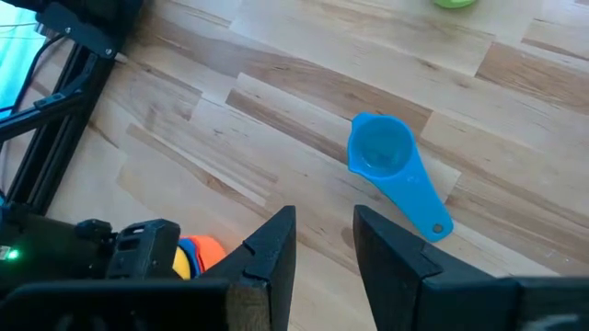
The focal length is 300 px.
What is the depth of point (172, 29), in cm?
42.7
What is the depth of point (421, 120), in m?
0.299
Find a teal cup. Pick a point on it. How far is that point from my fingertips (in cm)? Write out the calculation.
Where the fingertips would meet: at (329, 217), depth ≈ 10.9 cm
Teal cup: at (386, 156), depth ≈ 29.8 cm
Ahead = object depth − fingertip depth = 29.8 − 10.9 = 18.9 cm
Right of the fingertips ≈ 7.6 cm
Down from the fingertips ≈ -2.8 cm
Total distance = √(ahead² + right² + down²) = √(18.9² + 7.6² + (-2.8)²) = 20.6 cm
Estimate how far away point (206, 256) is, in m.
0.314
